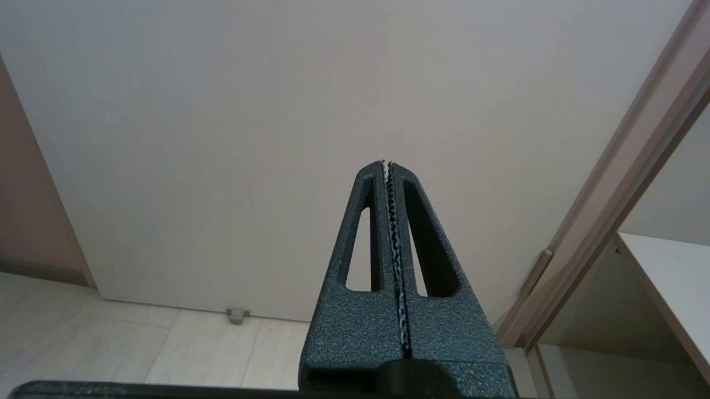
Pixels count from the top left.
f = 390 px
Is the surface at (536,343) nearer to the point the photo was taken from than the surface at (35,87)? Answer in JSON.
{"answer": false}

How far is the surface at (93,226) from me, looking through this camera (centimetres)? Answer in JSON.
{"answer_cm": 74}

Tell me which of the surface at (84,182) and the surface at (626,349) sits nearer to the lens. Answer in JSON.
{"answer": "surface at (84,182)"}

Estimate how far from the lens the surface at (680,156) is. Report lengths in centimetres. Answer in JSON.
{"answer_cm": 54}

Quick sanity check: the surface at (477,229) more than 100 centimeters out from the camera? Answer in JSON.
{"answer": false}

Tell me how far it is between the surface at (93,226) and the surface at (477,229). Report lengths in centimetres. Answer in JSON.
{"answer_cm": 74}

